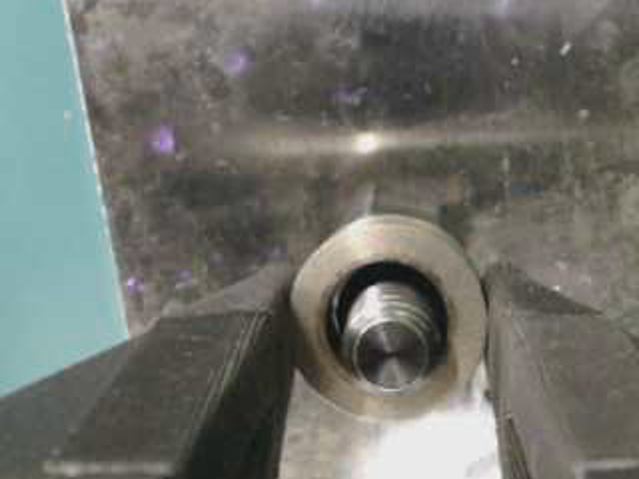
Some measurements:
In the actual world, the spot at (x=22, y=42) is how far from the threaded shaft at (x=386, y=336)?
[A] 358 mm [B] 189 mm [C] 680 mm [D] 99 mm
[D]
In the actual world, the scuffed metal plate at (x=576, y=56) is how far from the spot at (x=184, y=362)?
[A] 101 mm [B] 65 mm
[A]
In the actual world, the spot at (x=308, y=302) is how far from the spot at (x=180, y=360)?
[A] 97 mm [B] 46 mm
[B]
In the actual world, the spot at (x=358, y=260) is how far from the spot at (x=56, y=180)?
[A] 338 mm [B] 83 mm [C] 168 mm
[B]
